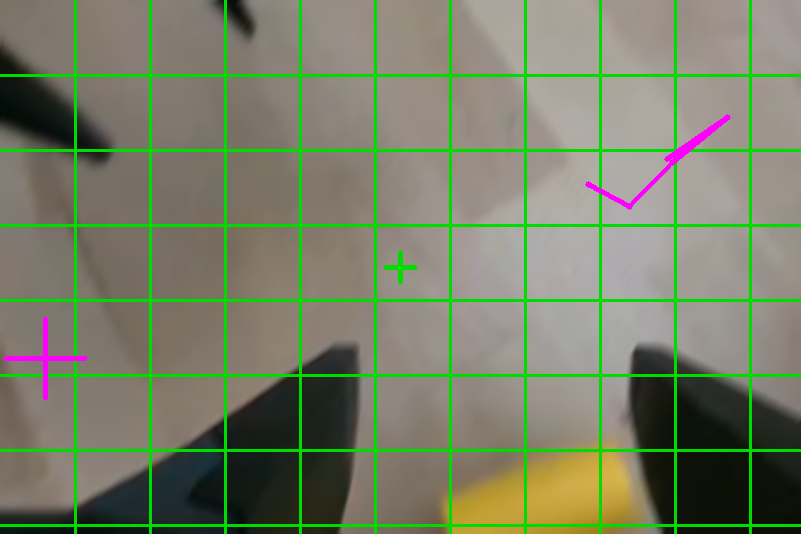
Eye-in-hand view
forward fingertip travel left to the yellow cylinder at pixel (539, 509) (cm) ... 8.1
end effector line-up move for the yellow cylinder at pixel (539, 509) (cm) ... right 2.3, down 9.7
